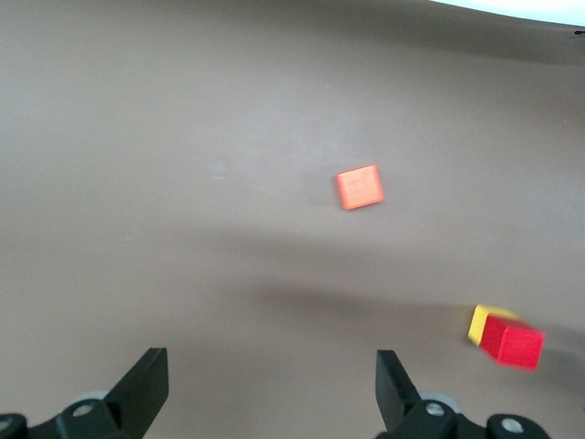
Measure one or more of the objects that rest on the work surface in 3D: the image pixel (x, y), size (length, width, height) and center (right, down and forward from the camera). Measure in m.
1. red block: [509, 342], [0.054, 0.052, 0.092], [0.280, 0.151, 0.471] m

